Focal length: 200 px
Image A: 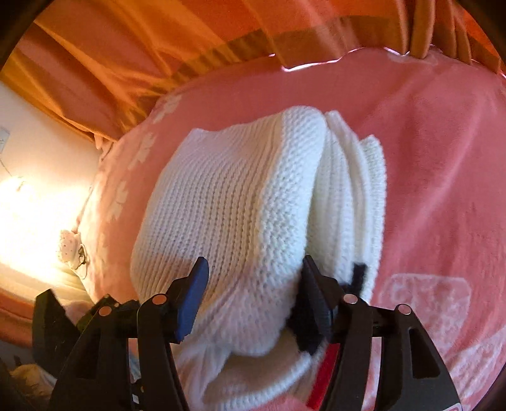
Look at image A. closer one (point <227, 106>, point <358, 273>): Point <358, 273>
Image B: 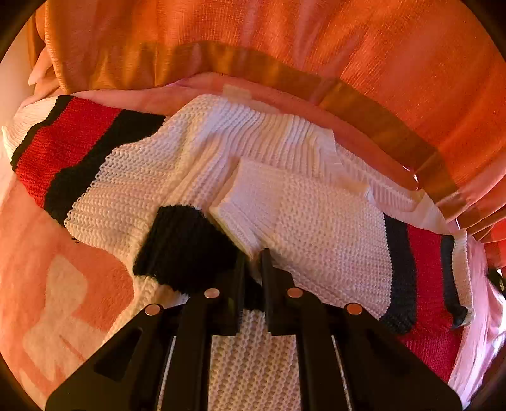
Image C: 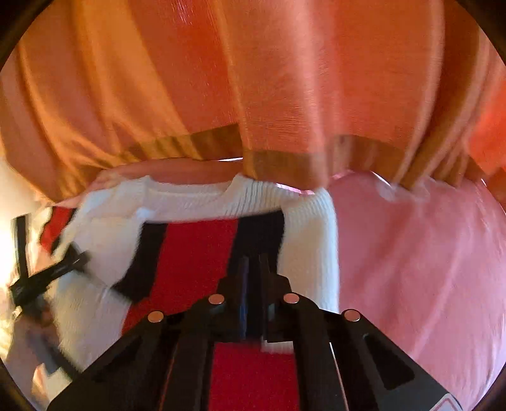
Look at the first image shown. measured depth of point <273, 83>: 0.262 meters
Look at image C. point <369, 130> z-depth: 0.188 meters
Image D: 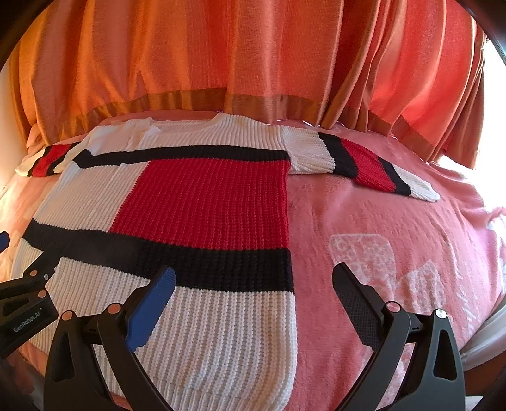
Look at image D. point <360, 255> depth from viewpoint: 0.218 meters
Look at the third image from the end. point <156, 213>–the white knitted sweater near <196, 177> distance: 0.037 meters
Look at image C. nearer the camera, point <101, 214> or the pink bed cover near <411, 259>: The pink bed cover near <411, 259>
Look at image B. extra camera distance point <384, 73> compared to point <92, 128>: 0.026 meters
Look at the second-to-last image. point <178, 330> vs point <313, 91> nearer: Point <178, 330>
